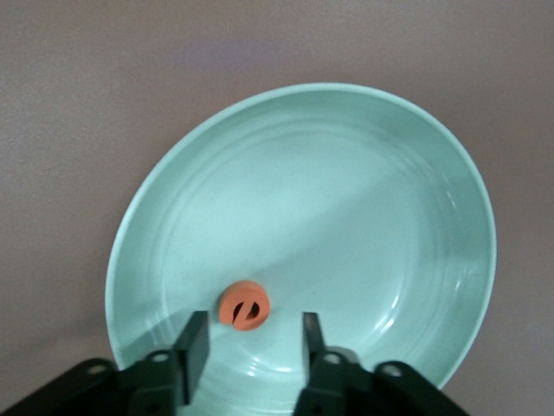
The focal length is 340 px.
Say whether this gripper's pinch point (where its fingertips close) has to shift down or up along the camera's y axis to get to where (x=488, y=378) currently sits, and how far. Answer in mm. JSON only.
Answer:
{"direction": "down", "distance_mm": 60}

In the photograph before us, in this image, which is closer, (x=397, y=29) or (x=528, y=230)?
(x=397, y=29)

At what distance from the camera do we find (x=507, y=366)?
23.6 cm

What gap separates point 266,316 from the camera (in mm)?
173

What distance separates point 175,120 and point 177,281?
0.077m

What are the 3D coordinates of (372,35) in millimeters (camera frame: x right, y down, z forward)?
(47, -88, 168)

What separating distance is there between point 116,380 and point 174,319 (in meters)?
0.057

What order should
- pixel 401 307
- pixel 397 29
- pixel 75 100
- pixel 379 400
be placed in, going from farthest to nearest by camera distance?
pixel 401 307 → pixel 397 29 → pixel 75 100 → pixel 379 400

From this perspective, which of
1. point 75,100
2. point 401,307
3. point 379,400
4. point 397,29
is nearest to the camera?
point 379,400

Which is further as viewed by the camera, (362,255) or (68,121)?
(362,255)

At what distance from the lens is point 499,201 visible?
0.206 meters

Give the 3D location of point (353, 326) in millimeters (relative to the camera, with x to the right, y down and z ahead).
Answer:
(43, 68, 195)

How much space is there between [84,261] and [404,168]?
168 mm

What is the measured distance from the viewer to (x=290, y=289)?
182mm

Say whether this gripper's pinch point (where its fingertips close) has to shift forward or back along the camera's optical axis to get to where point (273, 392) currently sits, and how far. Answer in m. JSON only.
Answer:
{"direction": "forward", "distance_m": 0.027}

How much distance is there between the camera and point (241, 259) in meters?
0.171

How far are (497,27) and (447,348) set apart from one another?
0.605 ft

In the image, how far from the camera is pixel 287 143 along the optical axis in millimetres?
162

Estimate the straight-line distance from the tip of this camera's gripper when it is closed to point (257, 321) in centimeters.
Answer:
1.0

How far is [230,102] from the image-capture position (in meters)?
0.160

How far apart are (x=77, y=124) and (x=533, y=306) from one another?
0.977 ft

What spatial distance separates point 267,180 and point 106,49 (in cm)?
9.1

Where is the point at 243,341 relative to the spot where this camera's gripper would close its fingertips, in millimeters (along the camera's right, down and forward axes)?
(-8, 12, 17)

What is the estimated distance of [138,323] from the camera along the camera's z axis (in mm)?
155

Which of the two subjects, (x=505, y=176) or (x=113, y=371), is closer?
(x=113, y=371)

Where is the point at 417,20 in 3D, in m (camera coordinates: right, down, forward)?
(0.072, -0.098, 0.172)

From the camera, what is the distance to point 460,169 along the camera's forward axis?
170 mm
